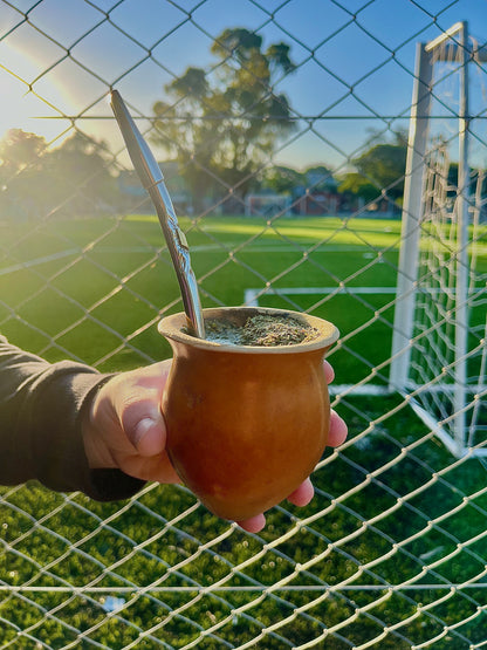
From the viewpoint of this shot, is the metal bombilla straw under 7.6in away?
no
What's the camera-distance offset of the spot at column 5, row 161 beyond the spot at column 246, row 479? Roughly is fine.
7in
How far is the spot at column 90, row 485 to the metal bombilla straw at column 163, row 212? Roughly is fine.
8in
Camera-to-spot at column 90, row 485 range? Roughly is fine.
21in
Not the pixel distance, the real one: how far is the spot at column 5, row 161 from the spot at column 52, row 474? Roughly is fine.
8in
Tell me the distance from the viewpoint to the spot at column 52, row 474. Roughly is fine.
21in
